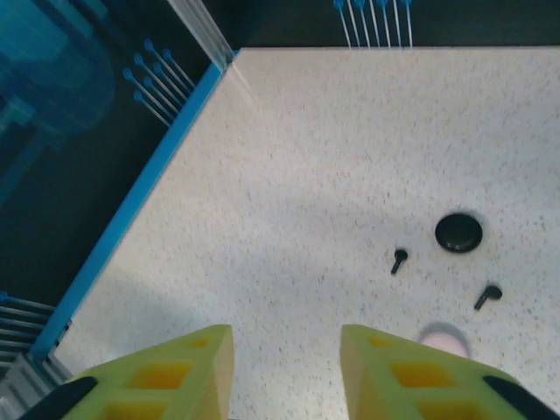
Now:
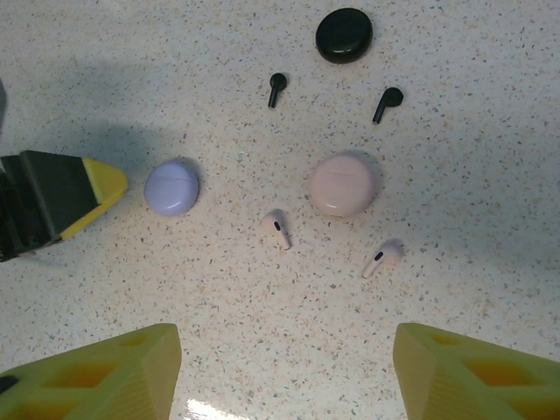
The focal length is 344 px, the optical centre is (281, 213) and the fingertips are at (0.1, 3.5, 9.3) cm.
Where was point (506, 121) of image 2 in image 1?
out of view
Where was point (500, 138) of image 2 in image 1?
out of view
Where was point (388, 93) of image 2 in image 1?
[489, 289]
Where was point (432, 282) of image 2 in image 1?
out of view
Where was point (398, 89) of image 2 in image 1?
[498, 288]
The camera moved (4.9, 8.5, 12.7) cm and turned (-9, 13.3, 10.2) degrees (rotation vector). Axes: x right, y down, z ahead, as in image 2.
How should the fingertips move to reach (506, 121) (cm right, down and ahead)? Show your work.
In image 1: out of view, so can't triangulate
Estimated depth ≈ 25.6 cm
Right of the camera ≈ 17.0 cm
Down from the camera ≈ -7.0 cm
Offset = (right, down, depth) − fingertips = (17.0, -7.0, 25.6) − (0.1, 3.5, 9.3) = (16.9, -10.5, 16.3) cm
Would closing now pinch that exact spot? no
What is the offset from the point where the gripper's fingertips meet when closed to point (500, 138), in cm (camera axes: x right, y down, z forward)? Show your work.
In image 1: out of view, so can't triangulate
Estimated depth ≈ 25.4 cm
Right of the camera ≈ 16.4 cm
Down from the camera ≈ -5.6 cm
Offset = (right, down, depth) − fingertips = (16.4, -5.6, 25.4) − (0.1, 3.5, 9.3) = (16.3, -9.1, 16.1) cm
Would closing now pinch that exact spot? no
